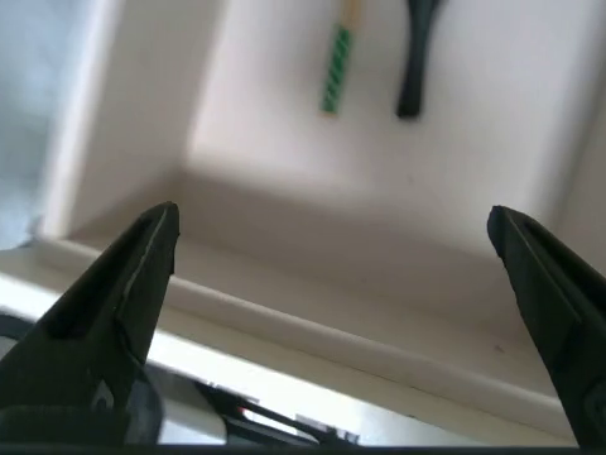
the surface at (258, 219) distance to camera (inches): 15
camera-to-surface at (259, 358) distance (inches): 8
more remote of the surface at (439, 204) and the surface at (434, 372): surface at (439, 204)
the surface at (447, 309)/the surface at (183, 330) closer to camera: surface at (183, 330)
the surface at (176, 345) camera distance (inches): 8
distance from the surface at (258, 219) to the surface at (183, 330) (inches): 7
